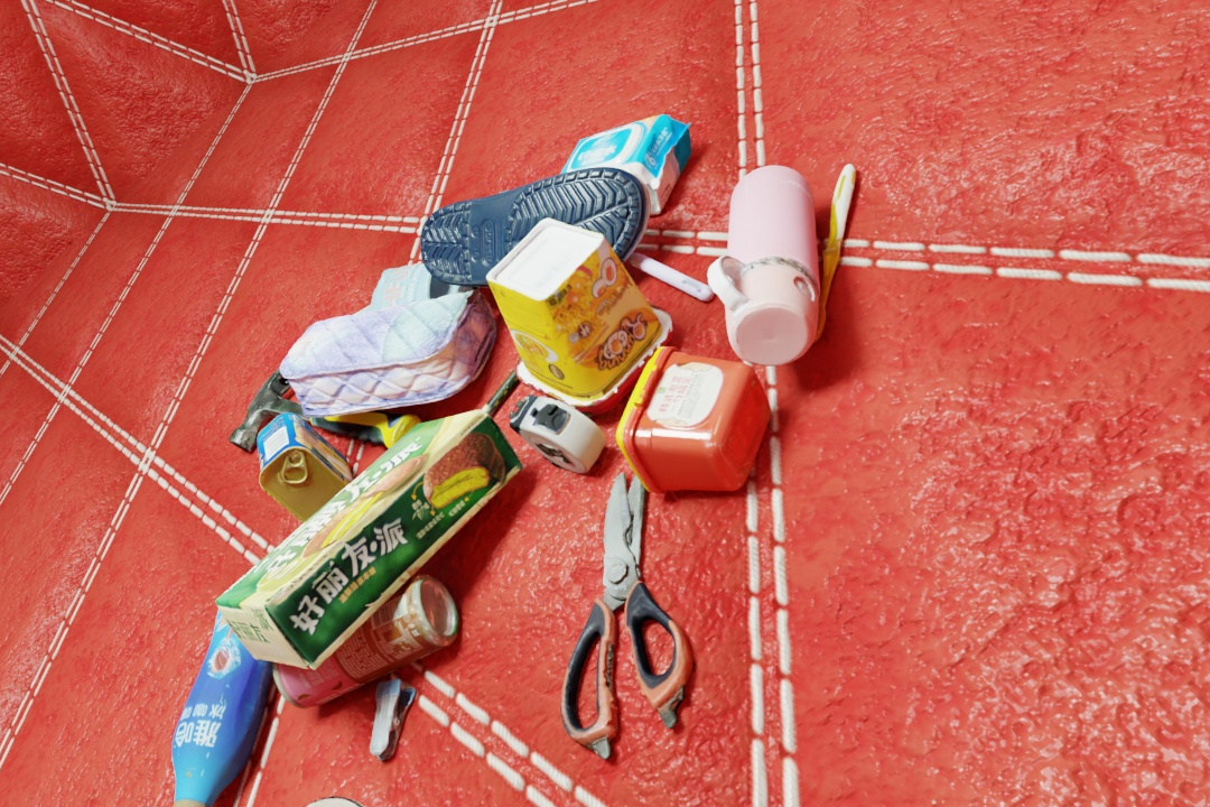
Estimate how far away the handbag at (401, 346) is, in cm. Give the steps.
Opposite edges: (280, 372), (496, 341)
Actual size ≈ 21.6 cm
Apparent size = √((496 − 280)² + (372 − 341)²) = 218 px
Focal length ≈ 1030 px
Depth = focal length × actual size / apparent size = 1030 × 21.6 / 218 = 102.1 cm
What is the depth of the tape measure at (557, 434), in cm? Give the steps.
Opposite edges: (519, 403), (598, 458)
Actual size ≈ 7.5 cm
Apparent size = √((598 − 519)² + (458 − 403)²) = 96 px
Depth = focal length × actual size / apparent size = 1030 × 7.5 / 96 = 80.5 cm
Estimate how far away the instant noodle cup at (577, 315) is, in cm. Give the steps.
Opposite edges: (509, 251), (623, 390)
Actual size ≈ 14.5 cm
Apparent size = √((623 − 509)² + (390 − 251)²) = 180 px
Depth = focal length × actual size / apparent size = 1030 × 14.5 / 180 = 83.0 cm
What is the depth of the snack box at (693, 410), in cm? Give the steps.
Opposite edges: (617, 423), (768, 423)
Actual size ≈ 10.4 cm
Apparent size = 768 − 617 = 151 px
Depth = focal length × actual size / apparent size = 1030 × 10.4 / 151 = 70.9 cm
